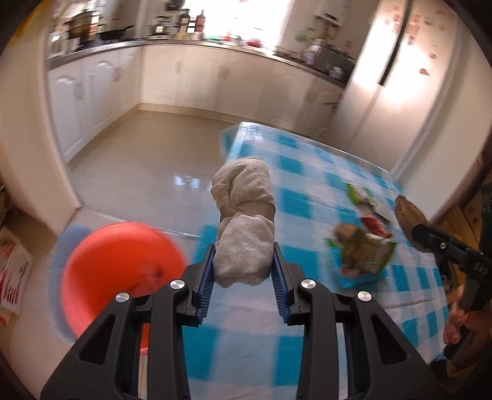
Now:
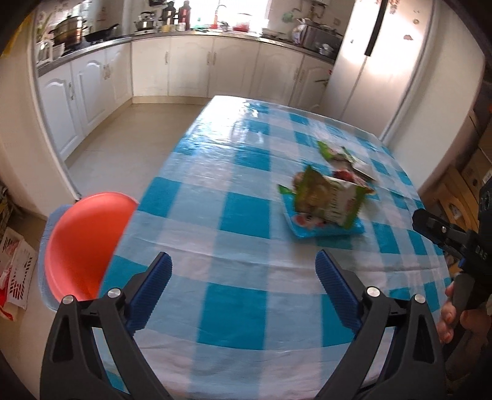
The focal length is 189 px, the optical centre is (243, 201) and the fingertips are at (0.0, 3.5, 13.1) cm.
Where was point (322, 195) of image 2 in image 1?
[364, 252]
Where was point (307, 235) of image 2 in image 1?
[349, 285]
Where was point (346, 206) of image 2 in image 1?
[380, 259]
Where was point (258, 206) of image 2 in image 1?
[307, 258]
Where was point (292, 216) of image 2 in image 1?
[338, 268]
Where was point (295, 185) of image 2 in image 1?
[338, 237]
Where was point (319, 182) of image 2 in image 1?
[363, 240]
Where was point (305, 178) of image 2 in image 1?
[353, 237]
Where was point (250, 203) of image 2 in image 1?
[300, 257]
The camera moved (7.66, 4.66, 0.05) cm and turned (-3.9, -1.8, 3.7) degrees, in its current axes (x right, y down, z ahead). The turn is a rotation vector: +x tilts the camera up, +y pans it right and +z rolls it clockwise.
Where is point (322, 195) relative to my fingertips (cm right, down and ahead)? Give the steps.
In image 1: (364, 252)
Lens distortion: too large to triangulate
Estimated depth ≈ 19.7 cm
Right of the camera ≈ 8.8 cm
Down from the camera ≈ -0.6 cm
From the fingertips = (right, down, depth) - fingertips = (8.8, -0.6, 19.7) - (0.0, 3.5, 13.1) = (8.8, -4.1, 6.6) cm
Is that point where the fingertips would close? no
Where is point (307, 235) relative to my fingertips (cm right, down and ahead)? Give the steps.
In image 1: (349, 285)
Lens distortion: too large to triangulate
Estimated depth ≈ 19.4 cm
Right of the camera ≈ 6.9 cm
Down from the camera ≈ 3.8 cm
From the fingertips = (right, down, depth) - fingertips = (6.9, 3.8, 19.4) - (0.0, 3.5, 13.1) = (6.9, 0.3, 6.3) cm
Is that point where the fingertips would close? no
